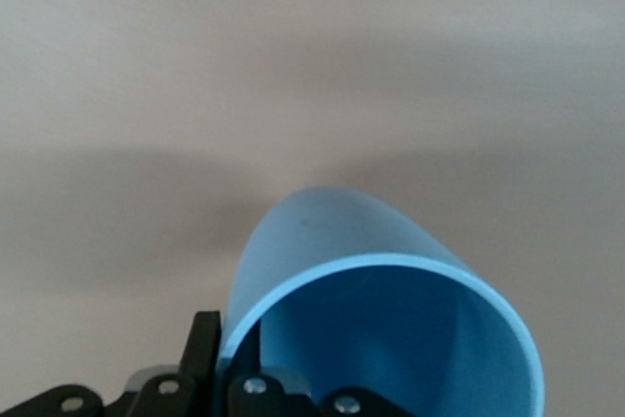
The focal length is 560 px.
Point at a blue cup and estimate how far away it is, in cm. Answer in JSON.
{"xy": [398, 360], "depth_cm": 18.7}
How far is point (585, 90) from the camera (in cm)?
28.8
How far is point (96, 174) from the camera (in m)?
0.282
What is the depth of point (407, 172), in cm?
29.1
